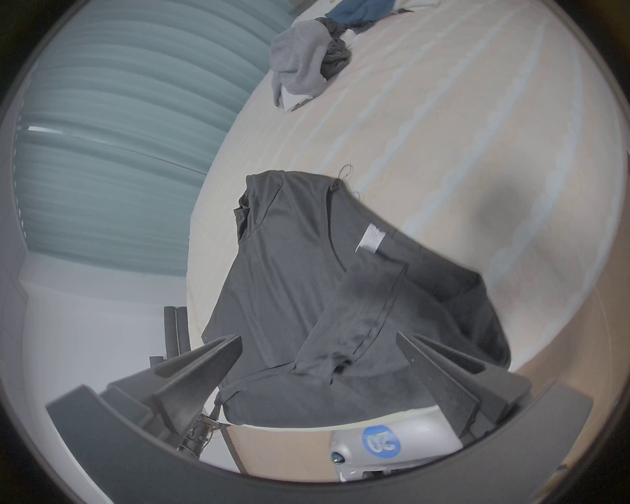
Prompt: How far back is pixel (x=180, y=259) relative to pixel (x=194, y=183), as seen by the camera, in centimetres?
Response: 58.8 centimeters

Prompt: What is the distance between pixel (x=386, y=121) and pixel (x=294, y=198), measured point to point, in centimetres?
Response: 16.4 centimeters

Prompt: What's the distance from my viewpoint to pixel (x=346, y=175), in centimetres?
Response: 20.0 centimeters

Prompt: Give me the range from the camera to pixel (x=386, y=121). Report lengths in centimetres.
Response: 17.0 centimeters

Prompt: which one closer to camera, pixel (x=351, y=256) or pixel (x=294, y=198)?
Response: pixel (x=351, y=256)

